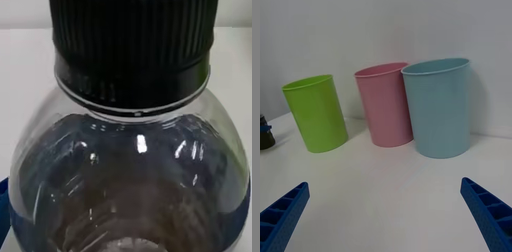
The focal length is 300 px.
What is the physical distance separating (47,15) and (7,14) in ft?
0.17

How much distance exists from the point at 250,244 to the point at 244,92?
158mm

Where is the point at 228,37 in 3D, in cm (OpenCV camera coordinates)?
(13.4, -11.5, 37.8)

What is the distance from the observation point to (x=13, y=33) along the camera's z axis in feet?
1.25

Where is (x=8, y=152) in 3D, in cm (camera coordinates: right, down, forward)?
(-9.5, 2.0, 25.3)

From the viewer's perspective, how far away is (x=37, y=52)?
0.35 metres

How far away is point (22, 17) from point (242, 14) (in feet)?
0.95

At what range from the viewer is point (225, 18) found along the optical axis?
0.39 meters

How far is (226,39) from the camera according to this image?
37.3 centimetres

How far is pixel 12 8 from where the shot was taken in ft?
1.23

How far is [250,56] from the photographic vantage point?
347 mm

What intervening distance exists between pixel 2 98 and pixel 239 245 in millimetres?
240

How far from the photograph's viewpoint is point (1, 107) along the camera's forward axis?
11.38 inches

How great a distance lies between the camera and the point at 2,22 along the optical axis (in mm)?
388

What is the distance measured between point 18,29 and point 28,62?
7.7 cm

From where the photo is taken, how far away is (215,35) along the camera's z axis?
38.1cm

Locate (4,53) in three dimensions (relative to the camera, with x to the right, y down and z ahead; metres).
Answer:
(-0.140, -0.085, 0.350)
